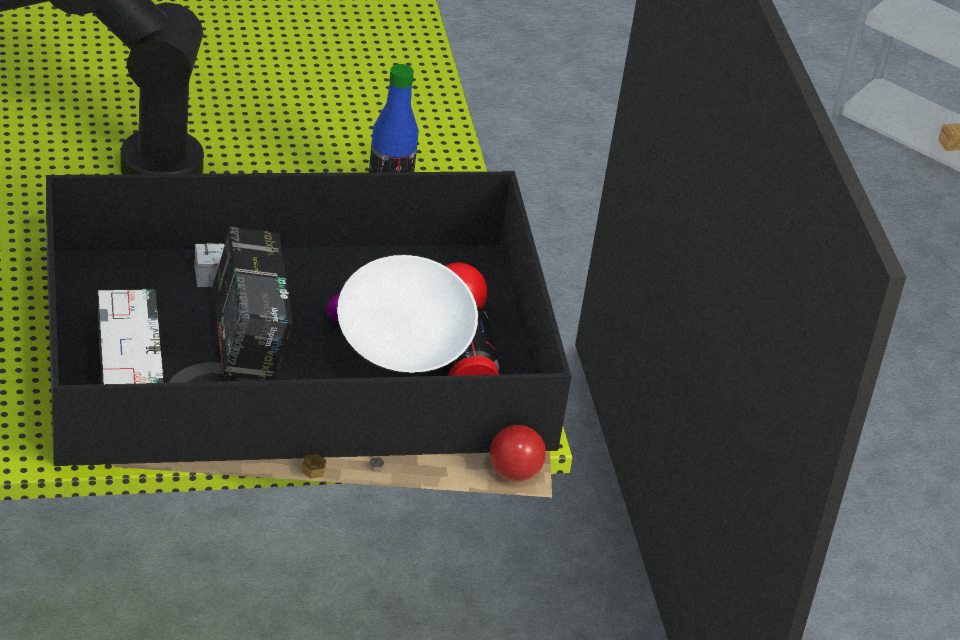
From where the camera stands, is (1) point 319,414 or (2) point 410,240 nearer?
(1) point 319,414

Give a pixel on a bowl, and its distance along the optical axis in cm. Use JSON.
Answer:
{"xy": [407, 314], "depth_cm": 293.9}

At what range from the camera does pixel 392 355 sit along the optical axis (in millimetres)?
2903

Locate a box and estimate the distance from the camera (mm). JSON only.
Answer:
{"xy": [252, 304], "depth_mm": 2831}

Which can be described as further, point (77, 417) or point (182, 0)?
point (182, 0)

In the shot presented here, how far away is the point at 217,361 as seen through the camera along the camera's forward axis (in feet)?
9.62

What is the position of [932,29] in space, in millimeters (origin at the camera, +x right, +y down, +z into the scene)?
(899, -577, 4737)

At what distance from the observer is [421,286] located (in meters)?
2.96

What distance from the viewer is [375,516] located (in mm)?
3856

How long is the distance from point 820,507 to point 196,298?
832 mm

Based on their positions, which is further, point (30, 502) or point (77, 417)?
point (30, 502)

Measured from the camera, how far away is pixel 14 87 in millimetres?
3325

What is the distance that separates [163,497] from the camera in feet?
12.59

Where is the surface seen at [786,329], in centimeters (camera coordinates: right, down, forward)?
(40.1, 1.2, 312.2)

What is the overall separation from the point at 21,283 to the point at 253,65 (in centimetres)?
58.6

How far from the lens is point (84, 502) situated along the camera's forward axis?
380.9cm

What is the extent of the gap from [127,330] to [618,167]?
1.27 m

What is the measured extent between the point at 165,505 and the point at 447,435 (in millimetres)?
1105

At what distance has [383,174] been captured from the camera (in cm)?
306.4
